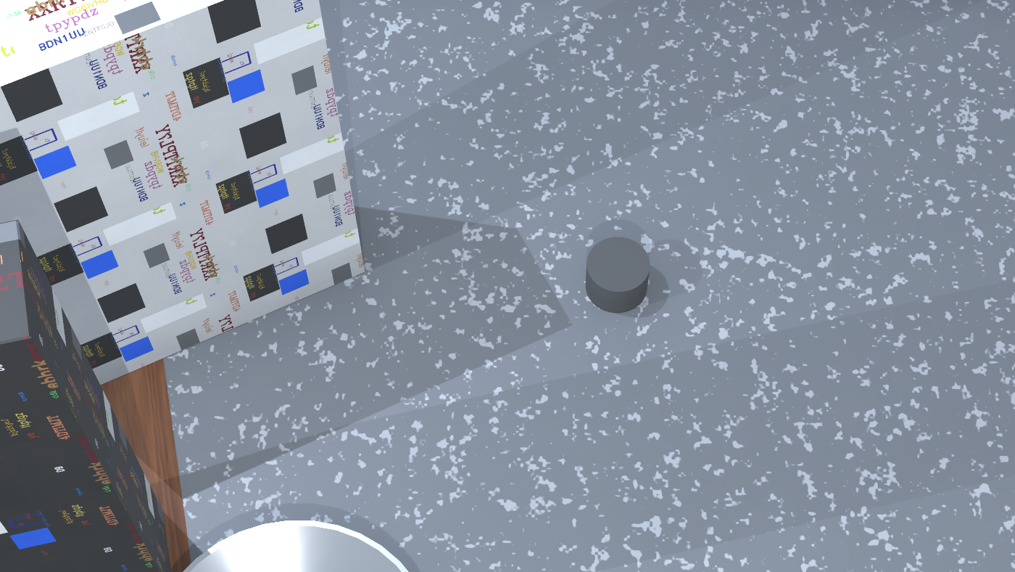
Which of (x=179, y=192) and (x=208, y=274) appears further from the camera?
(x=208, y=274)

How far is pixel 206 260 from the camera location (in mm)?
952

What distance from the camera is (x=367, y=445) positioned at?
3.242 feet

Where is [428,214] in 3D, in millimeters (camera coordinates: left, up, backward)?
(48, 43, -1062)

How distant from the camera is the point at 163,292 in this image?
95.8cm

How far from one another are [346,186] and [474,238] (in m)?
0.121

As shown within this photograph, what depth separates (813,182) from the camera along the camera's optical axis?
1.069 metres

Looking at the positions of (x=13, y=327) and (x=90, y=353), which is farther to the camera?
(x=90, y=353)

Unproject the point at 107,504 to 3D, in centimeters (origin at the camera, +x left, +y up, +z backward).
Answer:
(18.7, -10.2, -81.6)

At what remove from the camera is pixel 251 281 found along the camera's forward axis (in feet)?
3.250

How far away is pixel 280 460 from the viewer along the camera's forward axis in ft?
3.229

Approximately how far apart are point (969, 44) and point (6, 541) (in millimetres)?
668

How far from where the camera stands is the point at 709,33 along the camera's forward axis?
1125 millimetres

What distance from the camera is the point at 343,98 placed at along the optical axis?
1.104m

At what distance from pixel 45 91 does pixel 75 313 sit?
0.188 metres

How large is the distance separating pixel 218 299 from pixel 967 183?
45.8 cm
